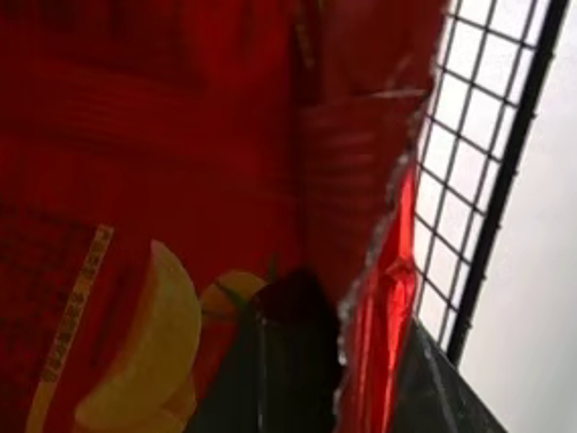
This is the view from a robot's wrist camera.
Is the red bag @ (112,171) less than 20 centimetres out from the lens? Yes
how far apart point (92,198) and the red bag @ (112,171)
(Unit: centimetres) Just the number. 0.5
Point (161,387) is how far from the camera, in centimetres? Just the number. 11.0
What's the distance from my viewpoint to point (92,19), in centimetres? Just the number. 11.2
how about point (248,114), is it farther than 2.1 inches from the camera Yes
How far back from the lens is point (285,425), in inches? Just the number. 2.7
